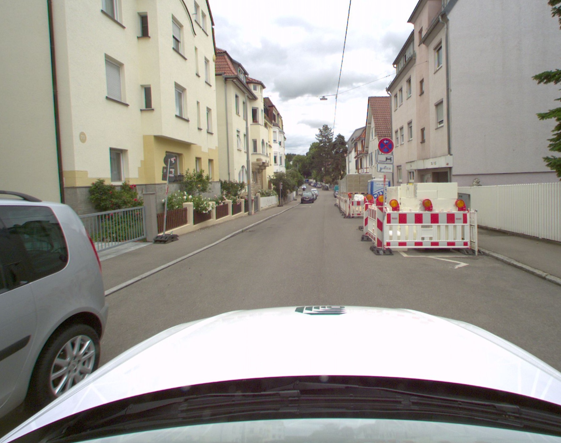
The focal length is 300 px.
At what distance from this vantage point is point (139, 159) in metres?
14.1

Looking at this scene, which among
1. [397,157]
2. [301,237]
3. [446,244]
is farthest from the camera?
[397,157]

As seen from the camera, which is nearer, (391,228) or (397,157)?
(391,228)

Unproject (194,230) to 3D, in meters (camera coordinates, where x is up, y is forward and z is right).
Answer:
(-0.33, 13.57, -3.54)

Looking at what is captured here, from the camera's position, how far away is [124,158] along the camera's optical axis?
13294 millimetres

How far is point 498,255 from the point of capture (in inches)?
253

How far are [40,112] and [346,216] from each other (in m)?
14.0

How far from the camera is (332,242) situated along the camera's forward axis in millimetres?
9321

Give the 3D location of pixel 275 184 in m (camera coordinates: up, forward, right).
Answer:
(4.77, 39.20, -0.48)

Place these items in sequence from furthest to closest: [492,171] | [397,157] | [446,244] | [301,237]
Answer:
1. [397,157]
2. [492,171]
3. [301,237]
4. [446,244]

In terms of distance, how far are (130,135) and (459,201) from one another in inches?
568

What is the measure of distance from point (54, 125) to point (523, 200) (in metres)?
15.0

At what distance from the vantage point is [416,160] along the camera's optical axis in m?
15.9

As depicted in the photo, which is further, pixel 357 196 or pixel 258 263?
pixel 357 196

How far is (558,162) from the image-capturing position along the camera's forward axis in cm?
617

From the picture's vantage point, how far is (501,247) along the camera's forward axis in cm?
718

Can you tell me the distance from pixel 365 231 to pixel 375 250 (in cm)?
258

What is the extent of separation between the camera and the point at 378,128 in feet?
94.8

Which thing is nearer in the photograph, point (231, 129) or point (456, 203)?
point (456, 203)

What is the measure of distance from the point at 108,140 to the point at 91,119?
1008mm

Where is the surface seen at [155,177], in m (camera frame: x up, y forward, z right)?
(2.03, 14.39, -5.55)

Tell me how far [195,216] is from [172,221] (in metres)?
1.94

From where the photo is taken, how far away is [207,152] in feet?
66.8
